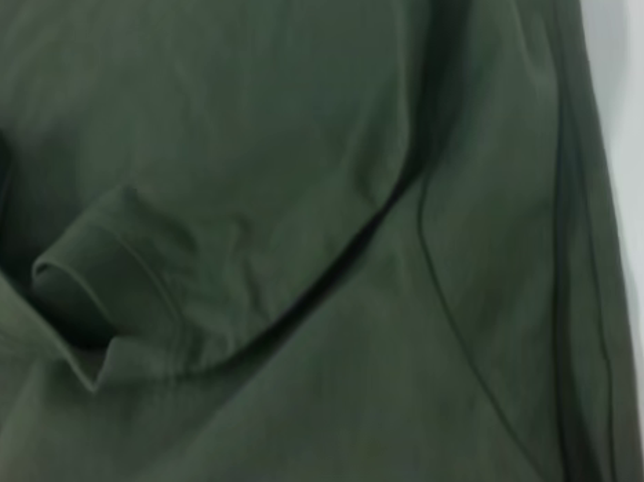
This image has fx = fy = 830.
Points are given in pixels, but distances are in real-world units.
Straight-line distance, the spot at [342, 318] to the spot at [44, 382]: 12.7 centimeters.
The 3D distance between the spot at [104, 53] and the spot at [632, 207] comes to 25.9 centimeters.
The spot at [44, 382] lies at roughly 33.0 centimeters from the camera.
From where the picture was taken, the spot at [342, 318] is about 28.4 centimeters away.
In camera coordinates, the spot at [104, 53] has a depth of 40.2 centimeters.
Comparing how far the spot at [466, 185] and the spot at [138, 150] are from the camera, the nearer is the spot at [466, 185].
